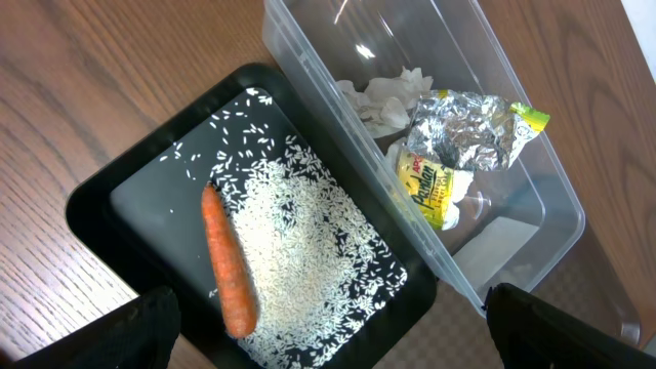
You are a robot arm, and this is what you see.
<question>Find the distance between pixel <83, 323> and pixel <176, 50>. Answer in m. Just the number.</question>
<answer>0.235</answer>
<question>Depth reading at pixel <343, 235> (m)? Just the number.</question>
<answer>0.324</answer>
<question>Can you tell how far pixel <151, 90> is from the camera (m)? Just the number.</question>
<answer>0.271</answer>
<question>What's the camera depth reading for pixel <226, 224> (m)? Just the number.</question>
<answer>0.278</answer>
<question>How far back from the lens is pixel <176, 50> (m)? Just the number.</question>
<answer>0.274</answer>
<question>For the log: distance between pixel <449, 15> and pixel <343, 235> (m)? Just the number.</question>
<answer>0.210</answer>
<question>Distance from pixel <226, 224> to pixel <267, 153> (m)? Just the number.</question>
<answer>0.072</answer>
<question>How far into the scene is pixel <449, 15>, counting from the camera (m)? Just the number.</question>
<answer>0.265</answer>
